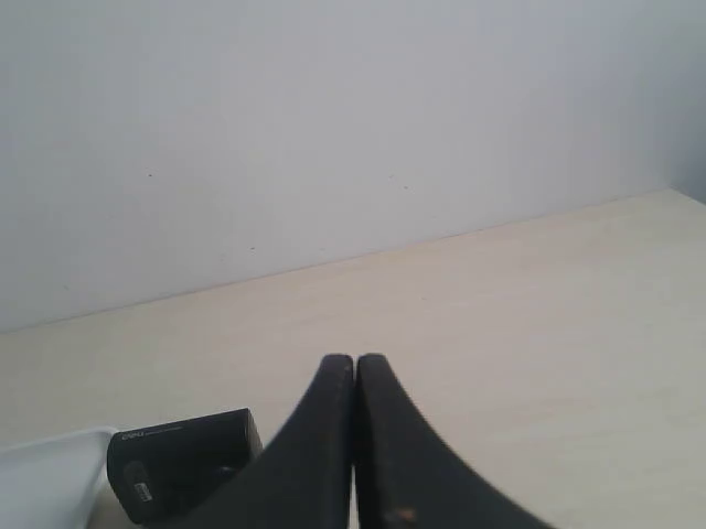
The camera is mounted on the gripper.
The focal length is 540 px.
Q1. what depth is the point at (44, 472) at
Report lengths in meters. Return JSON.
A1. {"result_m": 0.454}

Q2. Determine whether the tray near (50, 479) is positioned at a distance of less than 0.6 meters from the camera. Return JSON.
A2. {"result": true}

